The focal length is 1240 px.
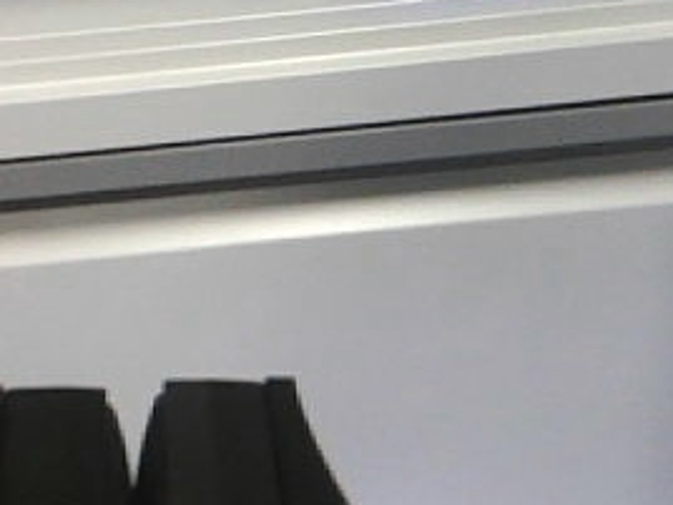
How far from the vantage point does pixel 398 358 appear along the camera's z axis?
0.566m

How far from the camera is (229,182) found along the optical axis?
0.531 m

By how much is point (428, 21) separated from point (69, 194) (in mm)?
174

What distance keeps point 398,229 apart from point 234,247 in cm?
7.0

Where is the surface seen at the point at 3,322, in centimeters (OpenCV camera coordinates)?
(-14.2, 3.1, 52.4)

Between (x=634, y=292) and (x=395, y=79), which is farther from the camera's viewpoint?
(x=634, y=292)

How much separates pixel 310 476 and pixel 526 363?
49.0cm

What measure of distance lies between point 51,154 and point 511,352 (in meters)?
0.223

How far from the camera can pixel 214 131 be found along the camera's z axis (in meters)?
0.513

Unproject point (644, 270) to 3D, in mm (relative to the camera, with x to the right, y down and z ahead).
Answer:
(132, 7, 576)

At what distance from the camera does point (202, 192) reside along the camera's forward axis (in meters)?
0.531

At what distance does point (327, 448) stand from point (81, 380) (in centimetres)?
11.3

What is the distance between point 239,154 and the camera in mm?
520

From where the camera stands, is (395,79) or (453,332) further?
(453,332)

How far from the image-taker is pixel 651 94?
0.548 m

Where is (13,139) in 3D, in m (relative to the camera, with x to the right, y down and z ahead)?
(-0.132, -0.046, 0.498)

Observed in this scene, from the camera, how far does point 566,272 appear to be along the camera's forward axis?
56.8 centimetres

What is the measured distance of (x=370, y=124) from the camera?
53.0 cm

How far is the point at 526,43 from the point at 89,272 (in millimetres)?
208

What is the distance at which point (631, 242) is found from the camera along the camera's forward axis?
0.569 metres

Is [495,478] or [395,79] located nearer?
[395,79]
